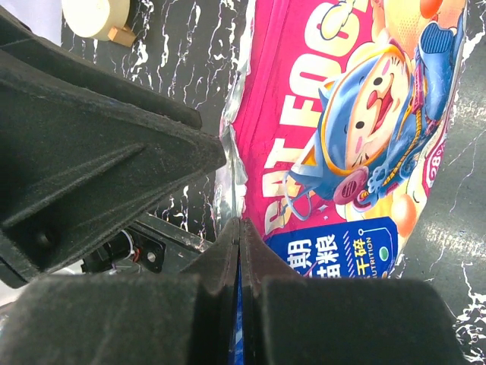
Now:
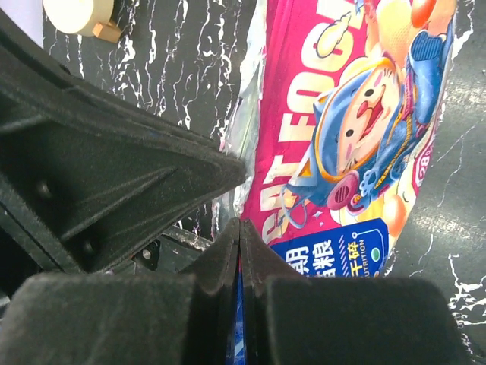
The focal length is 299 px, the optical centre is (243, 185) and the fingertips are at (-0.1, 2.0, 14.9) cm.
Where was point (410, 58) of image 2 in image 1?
[420, 50]
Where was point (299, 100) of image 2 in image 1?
[303, 83]
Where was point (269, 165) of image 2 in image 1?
[269, 148]
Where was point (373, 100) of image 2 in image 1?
[382, 90]
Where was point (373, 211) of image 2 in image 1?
[381, 208]
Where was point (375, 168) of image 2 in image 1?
[385, 164]
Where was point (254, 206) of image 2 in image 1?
[256, 191]
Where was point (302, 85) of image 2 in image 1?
[306, 67]
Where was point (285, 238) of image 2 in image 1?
[287, 229]
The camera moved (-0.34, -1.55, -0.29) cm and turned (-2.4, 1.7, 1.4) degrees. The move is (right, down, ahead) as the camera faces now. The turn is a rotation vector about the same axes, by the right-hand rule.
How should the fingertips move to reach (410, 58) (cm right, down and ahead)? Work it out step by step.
Match in image 1: (420, 50)
Lens distortion: small
With the camera's turn undone = (420, 50) rotated by (2.4, -1.7, -1.4) degrees = (408, 33)
Parallax in y = 33 - 58 = -25 px
Pixels from centre = 33 - 185 = -152 px
Depth = (focal length × move down - pixels from centre × move ahead) / parallax = (299 × (-1.55) - (-152) × (-0.29)) / (-25) = (-463.45 - 44.08) / (-25) = -507.53 / (-25) = 20.3 cm
Right of the camera ≈ 11.5 cm
Down from the camera ≈ -8.7 cm
From the fingertips = (right, down, depth) - fingertips = (11.5, -8.7, 20.3) - (-0.1, 2.0, 14.9) = (11.6, -10.7, 5.4) cm
Between the fingers? no
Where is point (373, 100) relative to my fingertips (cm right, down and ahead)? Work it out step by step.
Match in image 1: (382, 90)
Lens distortion: small
With the camera's turn undone = (382, 90) rotated by (2.4, -1.7, -1.4) degrees = (371, 74)
Parallax in y = 74 - 100 = -26 px
Pixels from centre = 74 - 185 = -111 px
Depth = (focal length × move down - pixels from centre × move ahead) / parallax = (299 × (-1.55) - (-111) × (-0.29)) / (-26) = (-463.45 - 32.19) / (-26) = -495.64 / (-26) = 19.1 cm
Right of the camera = (x - centre x) × depth / focal length = (373 - 243) × 19.1 / 299 = 8.3 cm
Down from the camera = (y - centre y) × depth / focal length = (100 - 185) × 19.1 / 299 = -5.4 cm
From the fingertips = (right, down, depth) - fingertips = (8.3, -5.4, 19.1) - (-0.1, 2.0, 14.9) = (8.4, -7.4, 4.2) cm
Between the fingers? no
